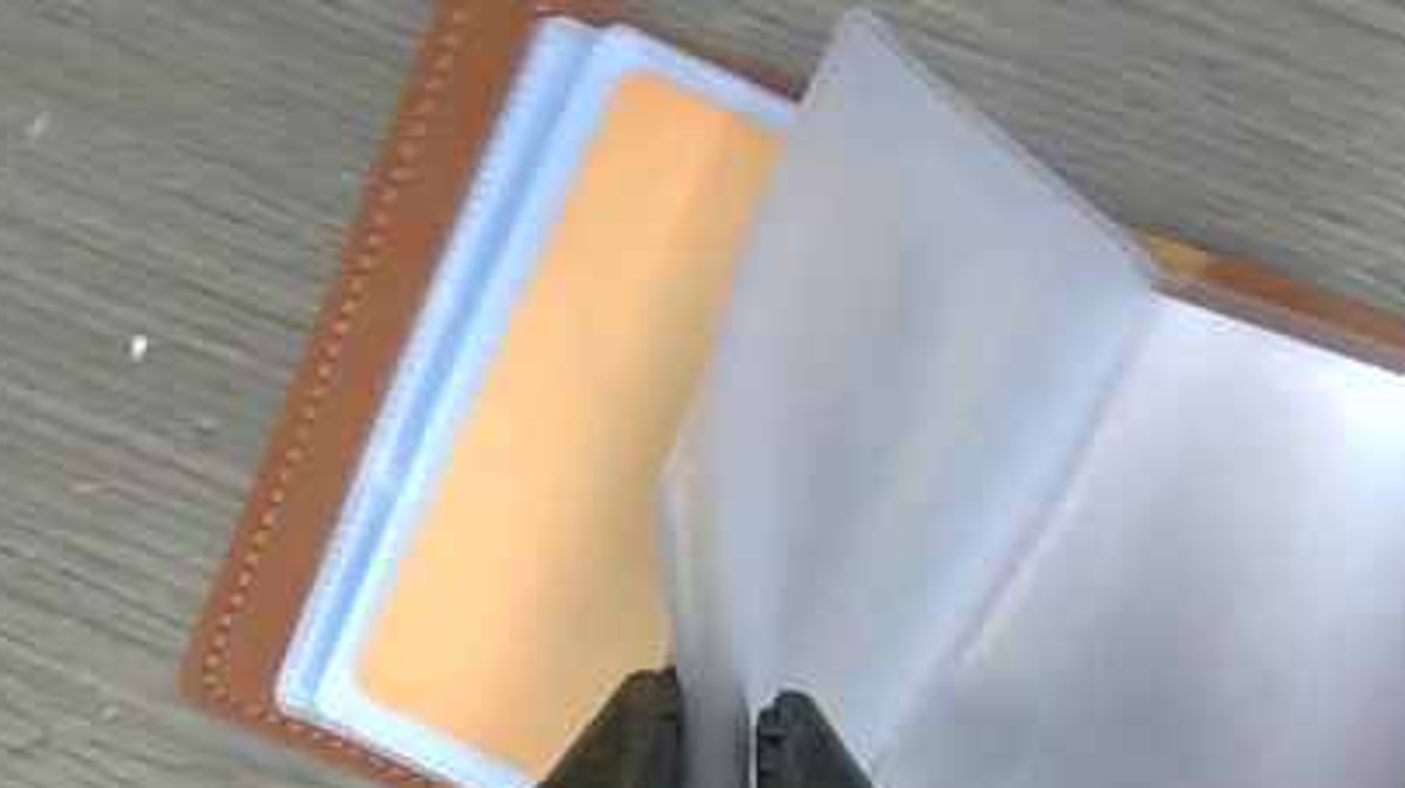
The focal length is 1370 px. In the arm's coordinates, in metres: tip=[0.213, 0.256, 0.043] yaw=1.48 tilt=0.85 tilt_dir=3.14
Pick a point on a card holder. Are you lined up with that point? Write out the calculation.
Card holder: pixel (249, 664)
Going straight down, the gripper lands at: (715, 716)
Error right in the image ~ -0.065 m
Error up in the image ~ 0.002 m
Image right, in the arm's axes = (cos(yaw), sin(yaw)) = (cos(1.48), sin(1.48)) = (0.091, 0.996)
Image up, in the arm's axes = (-sin(yaw), cos(yaw)) = (-0.996, 0.091)
Move = error right * image right + error up * image up = -0.065 * (0.091, 0.996) + 0.002 * (-0.996, 0.091) = (-0.008, -0.065) m
Target = tip + move = (0.213, 0.256) + (-0.008, -0.065) = (0.205, 0.191) m
Length of the move = sqrt((-0.008)**2 + (-0.065)**2) = 0.065 m
Lined up (within 0.02 m)? 0.065 >= 0.02, so no
